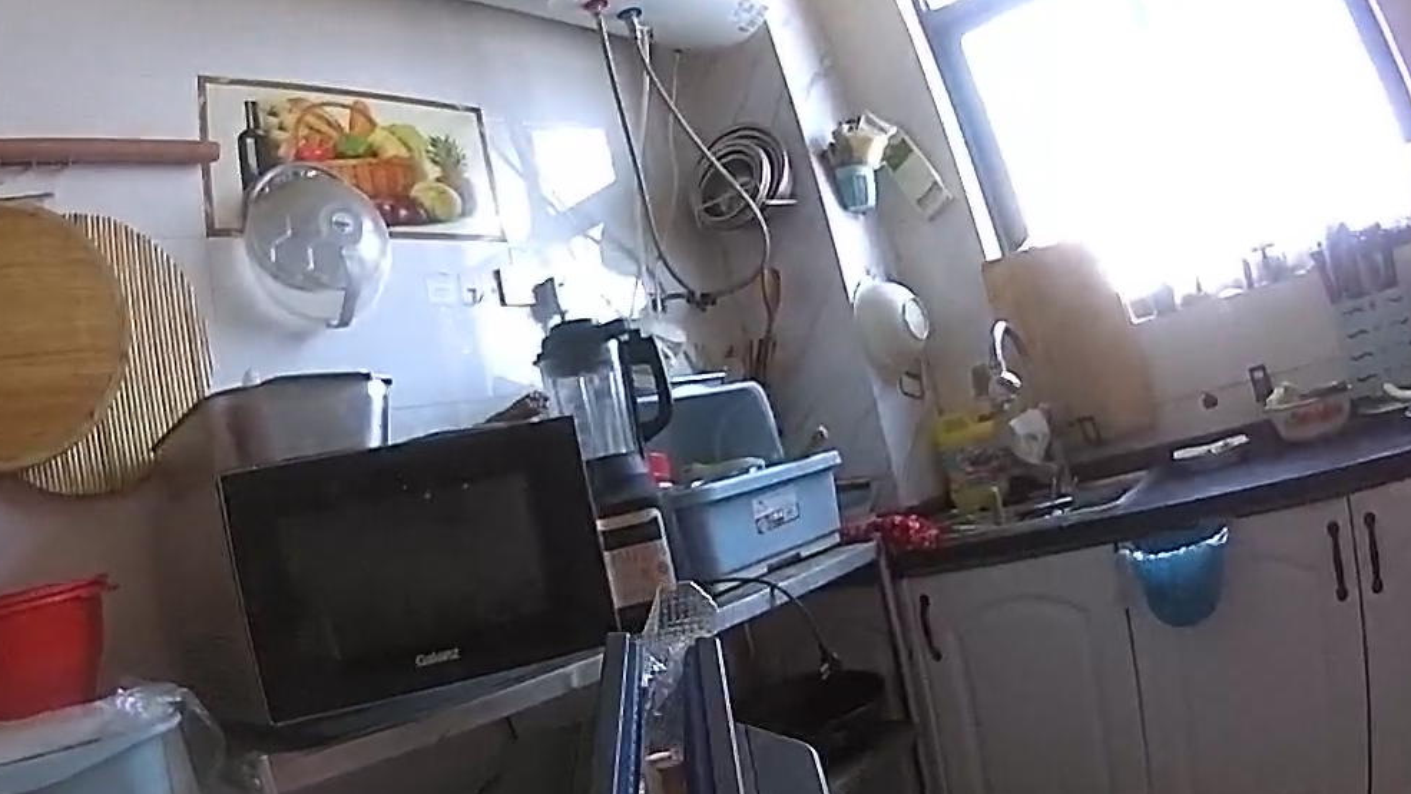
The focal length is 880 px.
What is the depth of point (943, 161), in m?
2.027
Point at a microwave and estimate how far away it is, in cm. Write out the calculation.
Location: (328, 582)
Edges: (355, 450), (407, 696)
Size in the image = √((407 − 355)² + (696 − 450)²) = 251 px
Actual size ≈ 25.7 cm
Distance = focal length × actual size ÷ size in the image = 880 × 25.7 ÷ 251 = 90.1 cm
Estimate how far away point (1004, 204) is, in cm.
205.0
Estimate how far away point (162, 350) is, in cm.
109.1
